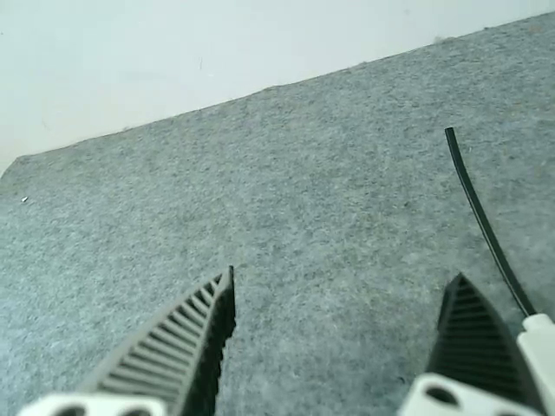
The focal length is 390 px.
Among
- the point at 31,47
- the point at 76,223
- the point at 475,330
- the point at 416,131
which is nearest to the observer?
the point at 475,330

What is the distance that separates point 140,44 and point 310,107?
19.9cm

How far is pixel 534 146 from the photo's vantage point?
0.27m

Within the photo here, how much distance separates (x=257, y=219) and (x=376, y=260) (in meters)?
0.10

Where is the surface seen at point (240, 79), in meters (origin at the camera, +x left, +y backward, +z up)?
(0.040, -0.450, 0.149)

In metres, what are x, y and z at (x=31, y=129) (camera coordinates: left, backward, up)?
(0.317, -0.510, 0.103)

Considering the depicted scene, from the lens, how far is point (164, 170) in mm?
406

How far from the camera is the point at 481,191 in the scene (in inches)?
10.25

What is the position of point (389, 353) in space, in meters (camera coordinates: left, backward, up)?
(-0.060, -0.206, -0.076)

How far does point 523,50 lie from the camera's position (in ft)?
1.16

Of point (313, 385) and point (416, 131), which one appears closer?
point (313, 385)

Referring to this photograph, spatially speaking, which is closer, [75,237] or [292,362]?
[292,362]

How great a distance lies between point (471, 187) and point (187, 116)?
330mm

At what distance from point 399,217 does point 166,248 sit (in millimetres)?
184

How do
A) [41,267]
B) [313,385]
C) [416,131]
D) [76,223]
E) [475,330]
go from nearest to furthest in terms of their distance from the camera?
[475,330], [313,385], [416,131], [41,267], [76,223]

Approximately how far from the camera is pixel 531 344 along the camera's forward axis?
0.17 meters

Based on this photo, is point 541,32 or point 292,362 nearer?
point 292,362

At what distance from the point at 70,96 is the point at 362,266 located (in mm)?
415

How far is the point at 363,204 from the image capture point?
286 mm

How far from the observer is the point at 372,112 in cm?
36.1

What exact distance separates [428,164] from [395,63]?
0.16 metres

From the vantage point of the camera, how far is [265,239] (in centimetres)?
29.1

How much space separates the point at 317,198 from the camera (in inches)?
12.01
